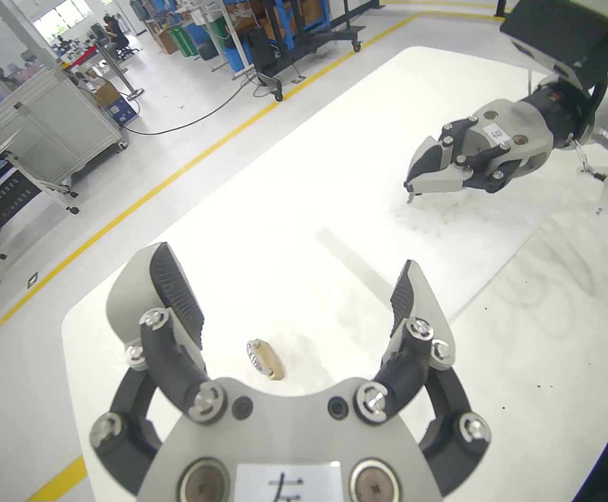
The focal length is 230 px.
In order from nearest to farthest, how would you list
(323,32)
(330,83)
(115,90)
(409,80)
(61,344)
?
(409,80) → (61,344) → (330,83) → (323,32) → (115,90)

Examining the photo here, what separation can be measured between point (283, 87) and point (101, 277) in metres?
2.21

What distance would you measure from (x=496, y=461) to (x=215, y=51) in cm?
484.4

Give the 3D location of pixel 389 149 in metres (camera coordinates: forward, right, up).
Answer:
(0.383, 0.160, 0.174)

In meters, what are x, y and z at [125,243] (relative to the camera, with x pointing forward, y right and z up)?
(1.627, -1.248, 0.056)

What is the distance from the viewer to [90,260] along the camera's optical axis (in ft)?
5.39

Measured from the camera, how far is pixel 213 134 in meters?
2.06

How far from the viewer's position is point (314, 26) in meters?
2.38

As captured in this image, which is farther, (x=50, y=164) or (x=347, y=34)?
(x=50, y=164)

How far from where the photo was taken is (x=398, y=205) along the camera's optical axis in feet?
1.07

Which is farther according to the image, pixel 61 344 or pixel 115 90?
pixel 115 90

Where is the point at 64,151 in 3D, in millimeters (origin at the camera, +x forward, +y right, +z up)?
(2236, -2463, 1057)

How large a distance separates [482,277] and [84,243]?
2474mm

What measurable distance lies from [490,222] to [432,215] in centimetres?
6.9

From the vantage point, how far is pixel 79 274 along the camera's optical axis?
1604 millimetres

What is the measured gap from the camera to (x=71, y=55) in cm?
398.0

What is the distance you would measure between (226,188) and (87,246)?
6.638 feet

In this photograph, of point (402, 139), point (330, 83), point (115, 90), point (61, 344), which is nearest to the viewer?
point (402, 139)

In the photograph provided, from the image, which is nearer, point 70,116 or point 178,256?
point 178,256

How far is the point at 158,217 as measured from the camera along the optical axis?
166.1cm

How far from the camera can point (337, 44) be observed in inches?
89.47

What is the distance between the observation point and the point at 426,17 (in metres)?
2.11

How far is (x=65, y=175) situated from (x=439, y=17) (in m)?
4.29
